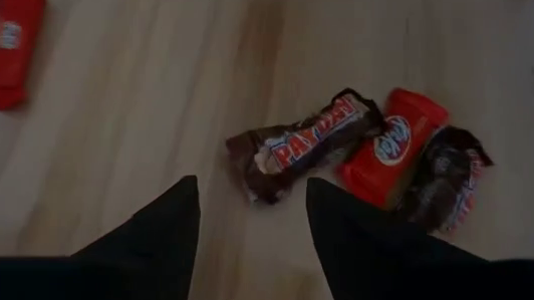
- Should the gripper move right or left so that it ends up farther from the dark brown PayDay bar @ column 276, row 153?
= left
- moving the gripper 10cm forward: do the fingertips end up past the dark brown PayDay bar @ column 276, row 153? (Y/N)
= Y.
